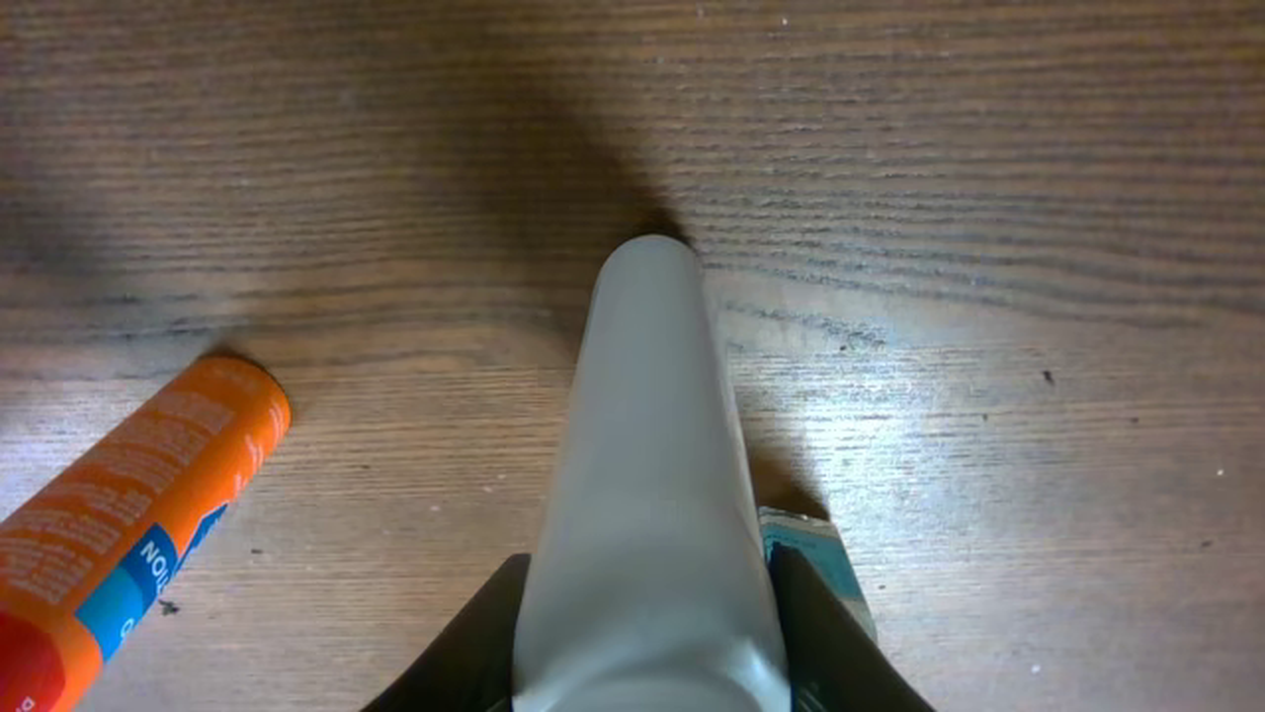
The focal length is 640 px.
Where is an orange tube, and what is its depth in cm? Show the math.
Location: (121, 525)
Endpoints: (54, 478), (174, 572)
Apparent size = √((174 - 54)² + (572 - 478)²) = 152 px
True size ≈ 2.7 cm
Distance from the camera = focal length · true size / apparent size = 640 · 2.7 / 152 = 11.4 cm
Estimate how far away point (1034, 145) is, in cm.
13.5
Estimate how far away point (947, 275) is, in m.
0.148
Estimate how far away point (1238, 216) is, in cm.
14.2
